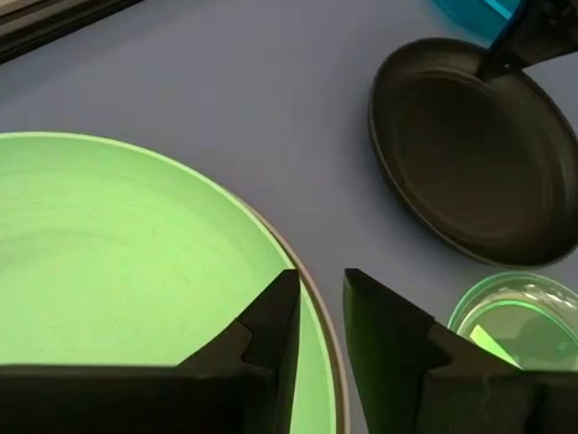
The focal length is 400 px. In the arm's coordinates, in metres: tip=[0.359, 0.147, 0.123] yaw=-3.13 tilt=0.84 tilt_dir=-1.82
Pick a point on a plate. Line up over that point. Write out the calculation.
Plate: pixel (476, 149)
Spot straight below the gripper: (233, 349)
Offset right in the picture ≈ 0.191 m
Offset up in the picture ≈ 0.163 m
Picture right, in the arm's axes = (cos(yaw), sin(yaw)) = (cos(-3.13), sin(-3.13)) = (-1.000, -0.012)
Picture up, in the arm's axes = (-sin(yaw), cos(yaw)) = (0.012, -1.000)
Move = offset right × picture right + offset up × picture up = 0.191 × (-1.000, -0.012) + 0.163 × (0.012, -1.000) = (-0.189, -0.165) m
New position = tip + move = (0.359, 0.147) + (-0.189, -0.165) = (0.170, -0.018) m
Distance to move = √((-0.189)² + (-0.165)²) = 0.251 m
Lined up already (within 0.02 m)? 0.251 ≥ 0.02, so no
